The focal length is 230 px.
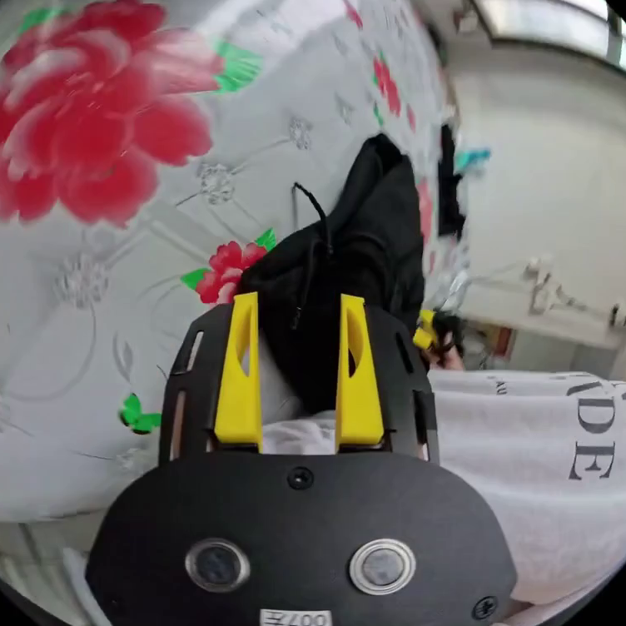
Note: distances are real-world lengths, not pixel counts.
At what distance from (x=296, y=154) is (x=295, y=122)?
3.4cm

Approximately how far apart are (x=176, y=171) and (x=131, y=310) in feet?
0.294

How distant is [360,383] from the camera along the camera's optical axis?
7.8 cm

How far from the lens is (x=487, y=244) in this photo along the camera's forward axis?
1.150 m

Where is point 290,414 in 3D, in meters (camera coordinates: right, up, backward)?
(-0.024, -0.115, -0.252)

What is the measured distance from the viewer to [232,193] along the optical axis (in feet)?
0.491

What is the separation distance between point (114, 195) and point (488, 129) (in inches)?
71.54

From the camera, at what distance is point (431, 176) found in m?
0.596

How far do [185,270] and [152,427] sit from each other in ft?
0.369

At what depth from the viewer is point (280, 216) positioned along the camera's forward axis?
190 millimetres

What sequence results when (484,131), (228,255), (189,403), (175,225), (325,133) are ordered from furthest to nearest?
(484,131)
(325,133)
(228,255)
(175,225)
(189,403)

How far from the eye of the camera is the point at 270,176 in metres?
0.171

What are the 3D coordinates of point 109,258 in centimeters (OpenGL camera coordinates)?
(-11.4, 2.9, -9.9)

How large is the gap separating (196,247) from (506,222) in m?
1.589

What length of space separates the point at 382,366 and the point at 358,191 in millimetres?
230

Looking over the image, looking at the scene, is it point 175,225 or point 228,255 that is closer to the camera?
point 175,225

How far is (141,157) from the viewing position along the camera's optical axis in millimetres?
95

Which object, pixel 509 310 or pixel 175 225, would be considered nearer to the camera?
pixel 175 225

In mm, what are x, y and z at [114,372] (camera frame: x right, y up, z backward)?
(-120, -39, -109)

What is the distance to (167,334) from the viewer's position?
5.31 inches

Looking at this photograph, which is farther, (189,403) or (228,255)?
(228,255)

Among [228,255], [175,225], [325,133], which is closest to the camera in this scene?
[175,225]

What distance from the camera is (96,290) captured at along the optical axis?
0.096m
